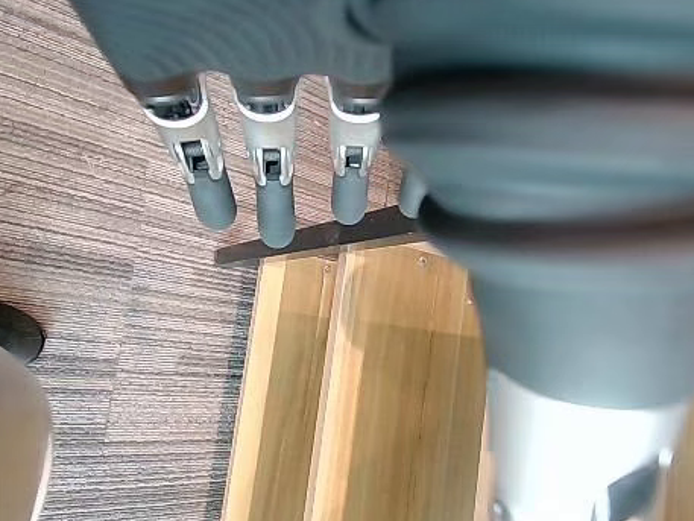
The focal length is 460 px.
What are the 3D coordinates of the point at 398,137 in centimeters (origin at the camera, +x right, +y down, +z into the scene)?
(0.7, -1.6, 6.4)

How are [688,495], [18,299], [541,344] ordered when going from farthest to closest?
[18,299] > [688,495] > [541,344]

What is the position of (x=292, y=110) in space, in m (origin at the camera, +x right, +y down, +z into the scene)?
(-0.017, -0.046, 0.145)

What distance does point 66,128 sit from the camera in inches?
20.46

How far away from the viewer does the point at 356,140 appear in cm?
16.3

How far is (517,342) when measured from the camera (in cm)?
6.7

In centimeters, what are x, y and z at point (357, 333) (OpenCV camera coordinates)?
(0.8, 6.1, 37.8)

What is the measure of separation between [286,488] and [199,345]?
0.219 meters

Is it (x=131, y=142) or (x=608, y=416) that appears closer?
(x=608, y=416)

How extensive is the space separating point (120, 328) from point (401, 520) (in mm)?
394

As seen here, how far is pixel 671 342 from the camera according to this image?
5.9 cm

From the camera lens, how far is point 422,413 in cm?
40.1

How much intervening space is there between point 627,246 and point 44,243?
586 mm

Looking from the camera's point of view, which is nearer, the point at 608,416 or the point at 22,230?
the point at 608,416

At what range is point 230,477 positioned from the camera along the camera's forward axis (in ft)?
1.749

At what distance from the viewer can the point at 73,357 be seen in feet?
1.684

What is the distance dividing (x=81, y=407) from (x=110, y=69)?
41.2 centimetres

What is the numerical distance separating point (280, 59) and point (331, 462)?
1.146 ft

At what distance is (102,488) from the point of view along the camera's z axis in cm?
52.8

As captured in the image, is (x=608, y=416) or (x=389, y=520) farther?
(x=389, y=520)

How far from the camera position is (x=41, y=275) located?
0.497m

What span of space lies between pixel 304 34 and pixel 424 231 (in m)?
0.037

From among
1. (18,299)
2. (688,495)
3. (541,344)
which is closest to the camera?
(541,344)
